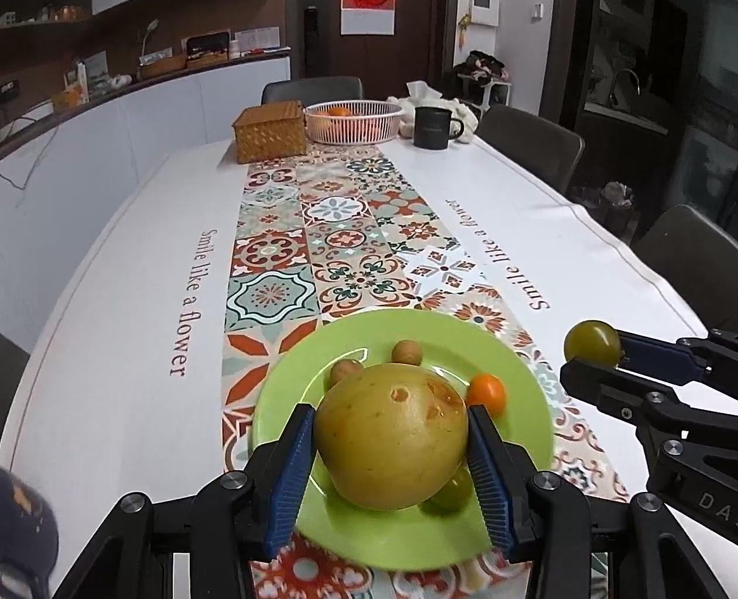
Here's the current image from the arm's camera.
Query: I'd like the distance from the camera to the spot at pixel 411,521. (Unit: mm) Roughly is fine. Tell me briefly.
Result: Close to 191 millimetres.
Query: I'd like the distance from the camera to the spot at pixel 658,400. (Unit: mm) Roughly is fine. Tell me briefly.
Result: Close to 92 millimetres.
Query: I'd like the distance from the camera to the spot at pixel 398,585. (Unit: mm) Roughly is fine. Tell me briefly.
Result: Close to 167 millimetres.
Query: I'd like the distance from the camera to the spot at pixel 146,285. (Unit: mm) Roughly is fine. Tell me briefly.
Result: Close to 401 millimetres.
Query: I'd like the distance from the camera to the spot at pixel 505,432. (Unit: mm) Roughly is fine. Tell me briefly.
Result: Close to 236 millimetres.
